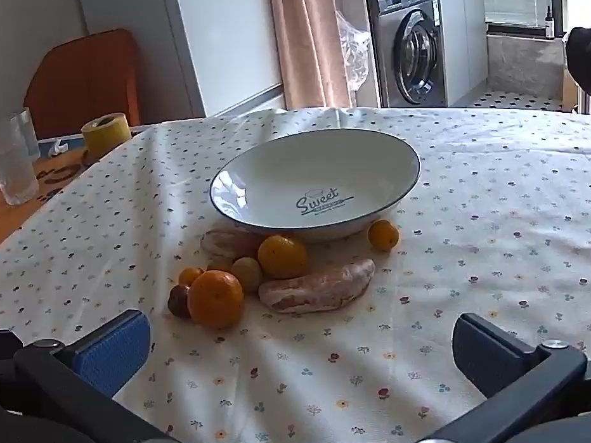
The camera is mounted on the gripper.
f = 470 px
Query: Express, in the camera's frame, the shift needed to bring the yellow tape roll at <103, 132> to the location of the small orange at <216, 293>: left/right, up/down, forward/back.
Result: Right 0.256 metres, down 0.176 metres, back 0.383 metres.
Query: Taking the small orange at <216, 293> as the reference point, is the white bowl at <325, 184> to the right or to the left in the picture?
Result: Right.
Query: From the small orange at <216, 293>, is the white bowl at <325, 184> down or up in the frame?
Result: Up.
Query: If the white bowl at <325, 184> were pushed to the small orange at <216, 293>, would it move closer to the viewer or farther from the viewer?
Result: Closer.
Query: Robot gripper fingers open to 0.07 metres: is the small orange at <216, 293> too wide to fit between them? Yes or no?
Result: No.
